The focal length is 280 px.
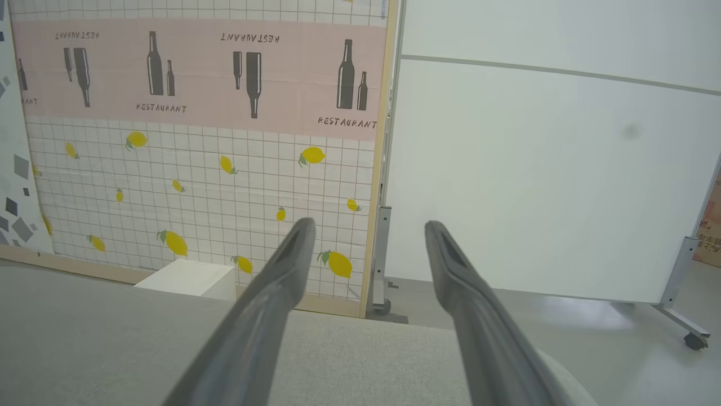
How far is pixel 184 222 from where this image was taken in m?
0.963

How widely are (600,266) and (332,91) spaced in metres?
1.157

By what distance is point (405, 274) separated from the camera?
3.633ft

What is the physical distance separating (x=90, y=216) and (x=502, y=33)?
1578 mm

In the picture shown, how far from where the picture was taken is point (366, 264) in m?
0.925

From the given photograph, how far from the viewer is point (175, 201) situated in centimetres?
94.5

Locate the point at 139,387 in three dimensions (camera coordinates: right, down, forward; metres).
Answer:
(-0.234, 0.199, 0.284)

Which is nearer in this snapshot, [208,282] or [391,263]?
[208,282]

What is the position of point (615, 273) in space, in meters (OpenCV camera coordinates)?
(0.972, 0.276, 1.020)

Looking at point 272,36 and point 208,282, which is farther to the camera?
point 208,282

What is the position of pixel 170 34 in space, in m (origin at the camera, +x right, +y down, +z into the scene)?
(-0.565, -0.499, 0.812)

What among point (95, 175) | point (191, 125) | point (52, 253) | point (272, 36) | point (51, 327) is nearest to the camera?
point (51, 327)

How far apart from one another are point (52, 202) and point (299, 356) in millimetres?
1287

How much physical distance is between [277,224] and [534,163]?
0.901 meters

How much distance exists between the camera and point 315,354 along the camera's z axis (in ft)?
1.176

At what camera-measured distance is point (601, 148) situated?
918 millimetres

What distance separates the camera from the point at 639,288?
40.31 inches

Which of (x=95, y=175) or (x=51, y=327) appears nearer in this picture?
(x=51, y=327)

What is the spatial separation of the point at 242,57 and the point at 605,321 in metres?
1.632

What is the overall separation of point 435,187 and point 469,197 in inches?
5.06

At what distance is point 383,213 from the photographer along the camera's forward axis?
40.08 inches

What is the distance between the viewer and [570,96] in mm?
891

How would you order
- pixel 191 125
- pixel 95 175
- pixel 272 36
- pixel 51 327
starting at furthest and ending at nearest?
pixel 95 175 > pixel 191 125 > pixel 272 36 > pixel 51 327
